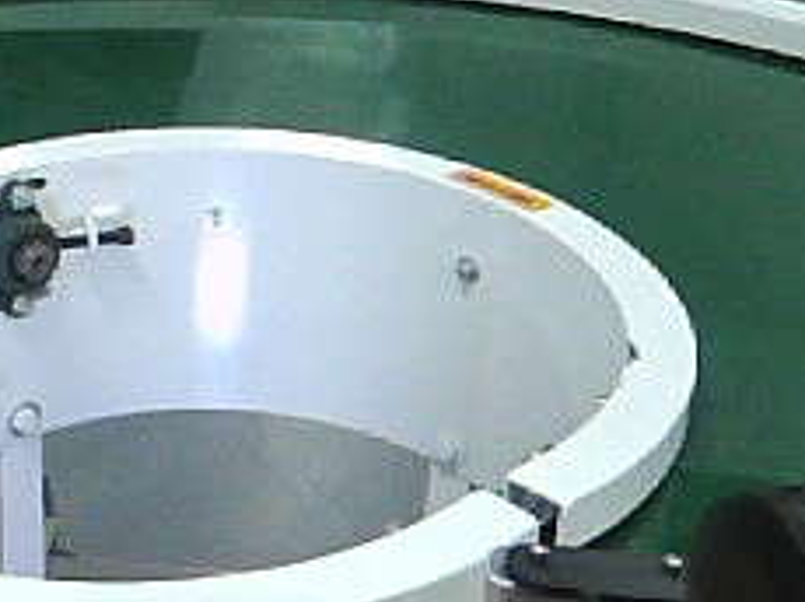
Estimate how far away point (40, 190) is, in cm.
127.0
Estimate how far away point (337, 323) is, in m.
1.326
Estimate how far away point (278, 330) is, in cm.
134.5
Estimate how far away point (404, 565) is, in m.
0.817
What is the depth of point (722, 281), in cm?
119.5
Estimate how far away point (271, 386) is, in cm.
137.0
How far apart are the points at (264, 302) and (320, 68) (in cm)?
30.9
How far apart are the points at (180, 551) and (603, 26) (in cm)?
89.0
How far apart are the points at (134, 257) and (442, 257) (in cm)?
23.9
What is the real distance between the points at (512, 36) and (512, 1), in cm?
3.6
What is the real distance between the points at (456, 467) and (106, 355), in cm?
28.4
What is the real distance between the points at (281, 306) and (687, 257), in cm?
30.4
